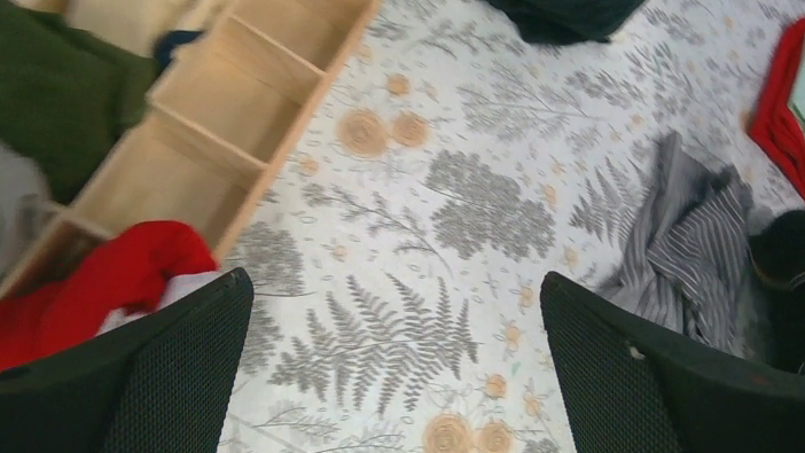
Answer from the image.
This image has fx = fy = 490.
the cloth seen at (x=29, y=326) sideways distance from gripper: 16.7 cm to the left
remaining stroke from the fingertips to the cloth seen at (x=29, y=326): 2.1 cm
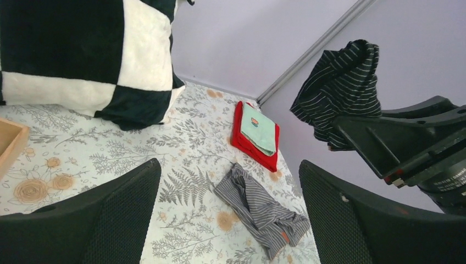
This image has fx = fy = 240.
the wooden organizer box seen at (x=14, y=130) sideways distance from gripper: 33.0 cm to the left
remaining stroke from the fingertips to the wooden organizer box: 14.9 cm
